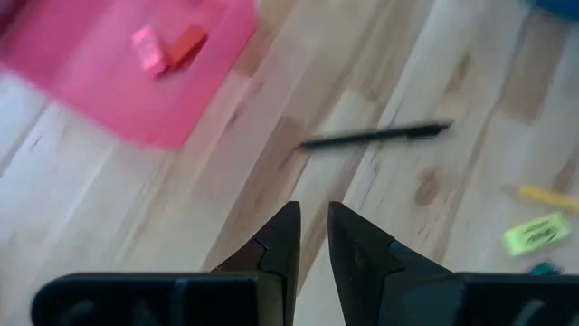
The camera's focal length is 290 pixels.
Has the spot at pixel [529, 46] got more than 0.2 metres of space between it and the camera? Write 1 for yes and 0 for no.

1

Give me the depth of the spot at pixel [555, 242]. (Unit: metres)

The camera is 0.25 metres from the spot at pixel [555, 242].

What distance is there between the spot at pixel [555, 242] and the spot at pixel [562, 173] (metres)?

I'd say 0.06 metres.

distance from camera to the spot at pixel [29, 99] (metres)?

Maybe 0.30 metres.

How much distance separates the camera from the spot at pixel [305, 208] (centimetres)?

Its depth is about 27 centimetres.

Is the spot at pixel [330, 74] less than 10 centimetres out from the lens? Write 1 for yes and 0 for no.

0

